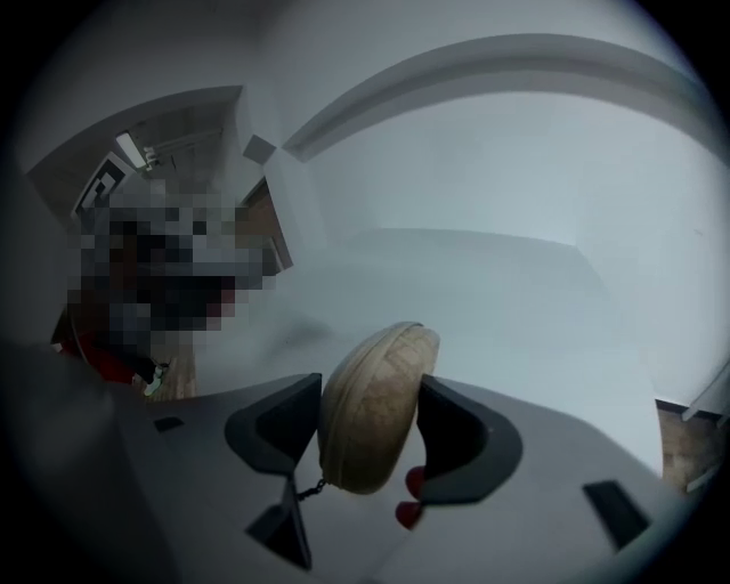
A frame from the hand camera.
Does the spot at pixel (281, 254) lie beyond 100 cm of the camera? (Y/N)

Y

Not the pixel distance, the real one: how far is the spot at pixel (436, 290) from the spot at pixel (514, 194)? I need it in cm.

60.9

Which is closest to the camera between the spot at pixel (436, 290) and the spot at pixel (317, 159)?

spot at pixel (436, 290)

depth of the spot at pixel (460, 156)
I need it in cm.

57.3

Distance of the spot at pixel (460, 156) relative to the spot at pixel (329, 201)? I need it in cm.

97.8

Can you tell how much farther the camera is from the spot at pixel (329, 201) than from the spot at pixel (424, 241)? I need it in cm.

55.2

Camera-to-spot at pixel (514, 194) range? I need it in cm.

51.3

